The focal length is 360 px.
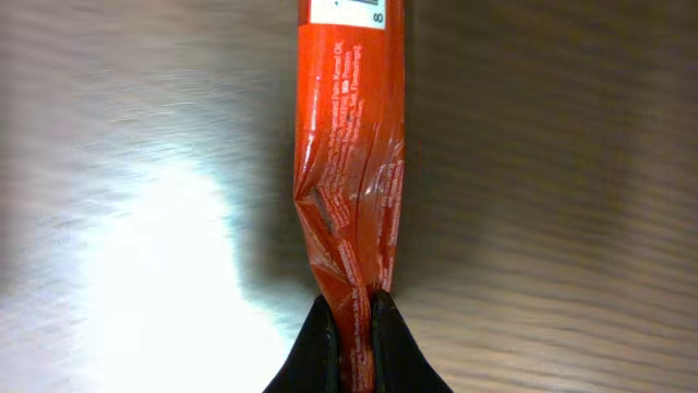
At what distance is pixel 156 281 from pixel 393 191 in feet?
0.223

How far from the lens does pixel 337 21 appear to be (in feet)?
0.238

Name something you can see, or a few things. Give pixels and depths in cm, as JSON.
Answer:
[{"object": "orange-red wrapper", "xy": [349, 164], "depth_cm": 7.8}]

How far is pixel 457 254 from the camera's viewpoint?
10.2 cm

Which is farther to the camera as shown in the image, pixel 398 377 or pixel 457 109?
pixel 457 109

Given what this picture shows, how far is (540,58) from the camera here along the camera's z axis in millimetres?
90

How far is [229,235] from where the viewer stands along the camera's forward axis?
0.094m

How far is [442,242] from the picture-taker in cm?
10.1

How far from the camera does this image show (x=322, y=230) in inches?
3.16

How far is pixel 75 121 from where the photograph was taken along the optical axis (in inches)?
3.27

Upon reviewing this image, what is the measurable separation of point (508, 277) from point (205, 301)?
8.8 centimetres

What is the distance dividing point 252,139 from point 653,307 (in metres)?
0.136

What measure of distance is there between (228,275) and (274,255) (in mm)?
14

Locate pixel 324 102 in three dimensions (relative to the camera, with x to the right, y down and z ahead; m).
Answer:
(-0.005, -0.020, 0.075)

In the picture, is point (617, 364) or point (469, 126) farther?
point (617, 364)

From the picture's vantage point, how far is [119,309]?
9.6cm

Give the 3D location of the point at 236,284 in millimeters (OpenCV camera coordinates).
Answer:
(-30, 25, 98)

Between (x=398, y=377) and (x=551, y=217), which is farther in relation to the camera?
(x=551, y=217)
